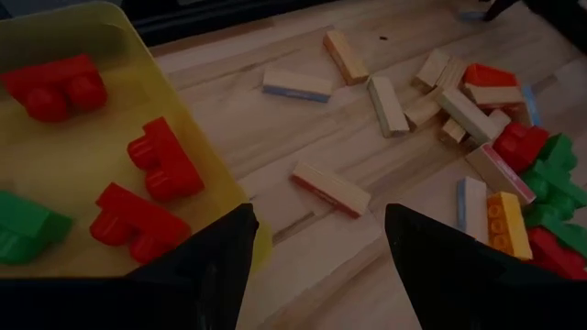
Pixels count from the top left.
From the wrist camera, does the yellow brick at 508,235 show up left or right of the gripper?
Right.
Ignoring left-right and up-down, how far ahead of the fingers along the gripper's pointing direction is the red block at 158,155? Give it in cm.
13.0 centimeters.
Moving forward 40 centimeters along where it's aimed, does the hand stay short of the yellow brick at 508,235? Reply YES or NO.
NO.
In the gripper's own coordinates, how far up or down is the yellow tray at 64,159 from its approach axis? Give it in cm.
Down: 2.2 centimeters.
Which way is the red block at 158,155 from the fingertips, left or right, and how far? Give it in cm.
Left: 12.1 centimeters.
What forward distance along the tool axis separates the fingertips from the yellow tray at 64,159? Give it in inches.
5.4 inches.
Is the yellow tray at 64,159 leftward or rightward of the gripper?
Left.
